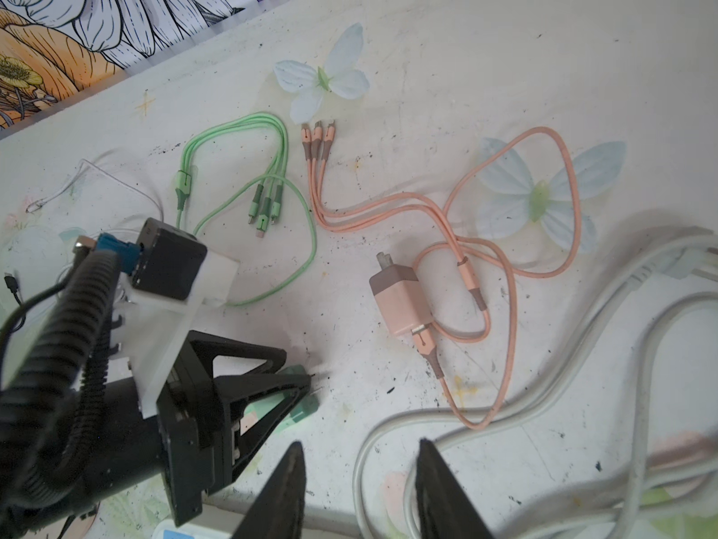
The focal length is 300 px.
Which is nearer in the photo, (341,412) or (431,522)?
(431,522)

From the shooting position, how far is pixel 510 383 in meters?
0.224

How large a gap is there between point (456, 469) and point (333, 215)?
0.221 m

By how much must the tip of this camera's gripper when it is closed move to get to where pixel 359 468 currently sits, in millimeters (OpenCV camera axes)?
(-1, 97, 147)

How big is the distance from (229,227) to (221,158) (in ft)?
0.261

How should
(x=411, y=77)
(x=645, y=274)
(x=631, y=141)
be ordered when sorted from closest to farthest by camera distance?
1. (x=645, y=274)
2. (x=631, y=141)
3. (x=411, y=77)

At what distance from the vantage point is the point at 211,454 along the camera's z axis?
0.543 feet

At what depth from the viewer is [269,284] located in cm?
30.0

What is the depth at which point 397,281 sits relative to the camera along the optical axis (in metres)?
0.218

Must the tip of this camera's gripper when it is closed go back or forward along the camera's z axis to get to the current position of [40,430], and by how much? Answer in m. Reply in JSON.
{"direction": "back", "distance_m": 0.037}

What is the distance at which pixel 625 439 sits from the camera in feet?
0.649

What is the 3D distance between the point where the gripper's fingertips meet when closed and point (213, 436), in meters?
0.120

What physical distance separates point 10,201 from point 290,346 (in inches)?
20.04

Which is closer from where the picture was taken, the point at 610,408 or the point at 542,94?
the point at 610,408

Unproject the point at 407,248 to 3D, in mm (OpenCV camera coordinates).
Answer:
(43, -16, 267)

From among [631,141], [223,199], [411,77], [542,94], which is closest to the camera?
[631,141]

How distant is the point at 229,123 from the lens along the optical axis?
351 mm

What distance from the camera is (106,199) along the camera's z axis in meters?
0.393

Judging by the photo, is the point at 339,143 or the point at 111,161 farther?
the point at 111,161

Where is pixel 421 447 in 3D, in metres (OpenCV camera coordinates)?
(0.018, 0.049, 0.087)

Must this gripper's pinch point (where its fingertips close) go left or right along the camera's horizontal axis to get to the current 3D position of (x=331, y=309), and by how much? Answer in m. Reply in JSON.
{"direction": "left", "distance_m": 0.026}

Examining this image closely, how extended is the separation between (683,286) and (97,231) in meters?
0.587

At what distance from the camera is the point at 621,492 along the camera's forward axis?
0.616 feet

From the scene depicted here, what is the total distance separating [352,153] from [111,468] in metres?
0.278

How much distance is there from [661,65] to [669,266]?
15.3cm

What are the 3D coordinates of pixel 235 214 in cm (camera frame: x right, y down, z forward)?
(-13.3, -5.5, 32.9)

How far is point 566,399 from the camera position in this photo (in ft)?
0.695
